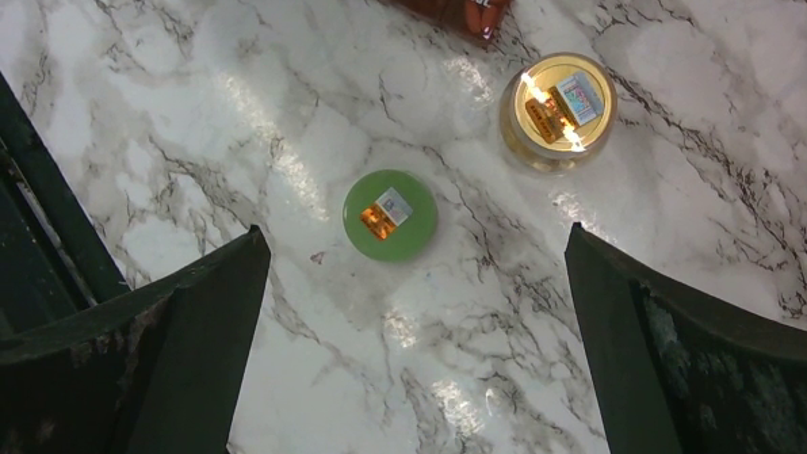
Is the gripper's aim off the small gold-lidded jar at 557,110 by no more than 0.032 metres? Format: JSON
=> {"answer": false}
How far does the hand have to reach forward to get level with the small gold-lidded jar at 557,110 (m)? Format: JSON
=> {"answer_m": 0.066}
